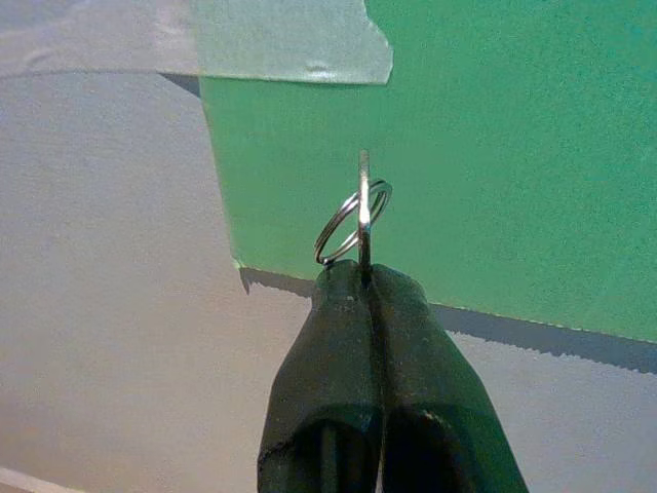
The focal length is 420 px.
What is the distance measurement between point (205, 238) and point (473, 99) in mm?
137

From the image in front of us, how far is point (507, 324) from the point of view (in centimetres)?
19.6

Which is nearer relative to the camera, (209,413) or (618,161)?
(618,161)

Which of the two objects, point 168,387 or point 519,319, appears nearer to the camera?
point 519,319

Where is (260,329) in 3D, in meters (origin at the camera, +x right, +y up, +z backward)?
(-0.042, -0.049, -0.243)

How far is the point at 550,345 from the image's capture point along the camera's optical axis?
0.654ft

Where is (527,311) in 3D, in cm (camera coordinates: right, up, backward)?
(8.7, -2.9, -18.4)

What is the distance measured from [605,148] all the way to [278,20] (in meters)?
0.115

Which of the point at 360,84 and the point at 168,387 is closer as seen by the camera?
the point at 360,84

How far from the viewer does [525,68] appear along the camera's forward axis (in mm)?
128

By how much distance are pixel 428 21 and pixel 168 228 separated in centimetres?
15.1

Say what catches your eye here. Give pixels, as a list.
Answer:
- key ring (353, 221)

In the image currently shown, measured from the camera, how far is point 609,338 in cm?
18.8

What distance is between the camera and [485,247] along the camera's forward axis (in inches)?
6.59

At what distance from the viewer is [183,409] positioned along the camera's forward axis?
0.337 m

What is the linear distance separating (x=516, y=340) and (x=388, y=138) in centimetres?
12.3

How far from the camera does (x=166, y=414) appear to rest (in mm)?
350

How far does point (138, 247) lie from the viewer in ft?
0.735
